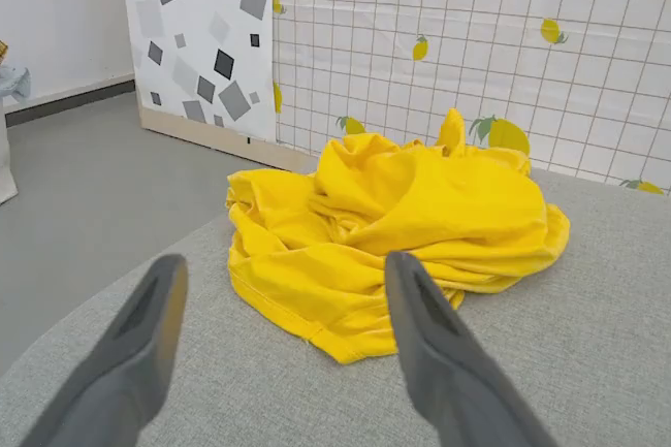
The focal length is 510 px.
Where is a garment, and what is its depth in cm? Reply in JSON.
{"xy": [439, 201], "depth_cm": 31.4}
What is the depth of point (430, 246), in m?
0.310
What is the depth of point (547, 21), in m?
0.864
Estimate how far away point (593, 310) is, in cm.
30.3
